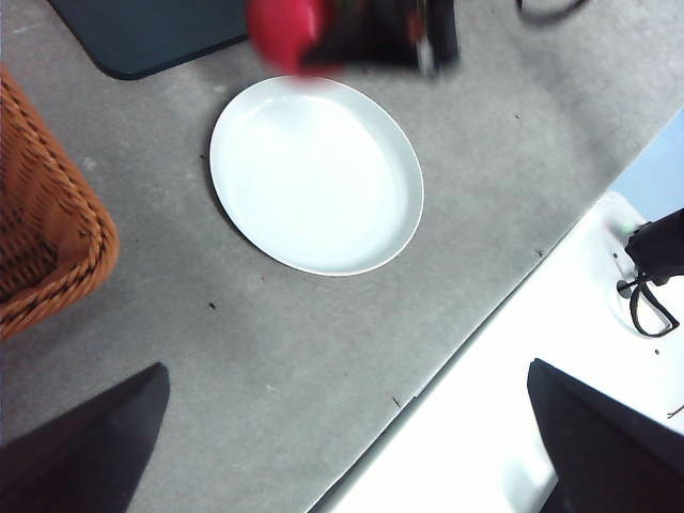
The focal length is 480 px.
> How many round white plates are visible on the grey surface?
There is one round white plate.
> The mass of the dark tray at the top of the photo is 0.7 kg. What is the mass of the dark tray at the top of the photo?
0.7 kg
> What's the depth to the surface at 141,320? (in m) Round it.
0.34 m
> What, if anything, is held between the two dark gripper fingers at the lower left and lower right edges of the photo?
Nothing
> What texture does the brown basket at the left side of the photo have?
A woven texture
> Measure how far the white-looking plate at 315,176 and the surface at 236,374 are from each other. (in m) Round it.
0.18 m
